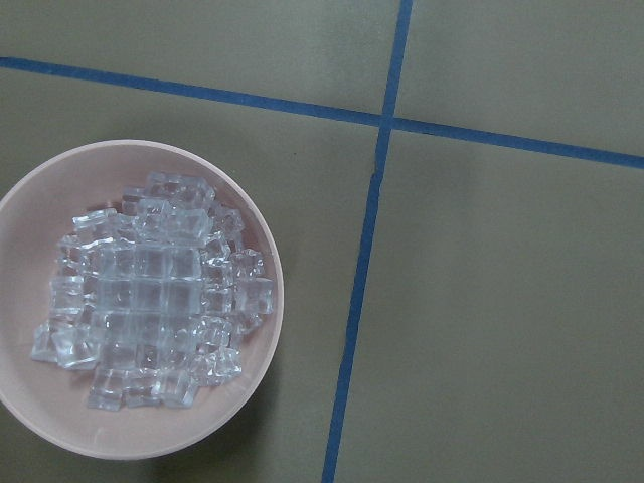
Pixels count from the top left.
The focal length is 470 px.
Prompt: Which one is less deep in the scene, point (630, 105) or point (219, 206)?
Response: Point (219, 206)

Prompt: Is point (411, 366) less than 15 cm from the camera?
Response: No

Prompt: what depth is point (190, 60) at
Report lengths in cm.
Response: 39.7 cm

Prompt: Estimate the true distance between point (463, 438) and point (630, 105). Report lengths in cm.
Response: 31.3 cm

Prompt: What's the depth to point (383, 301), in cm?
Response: 38.9 cm

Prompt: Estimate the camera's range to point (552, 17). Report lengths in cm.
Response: 39.5 cm

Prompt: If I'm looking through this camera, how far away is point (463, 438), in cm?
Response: 38.4 cm

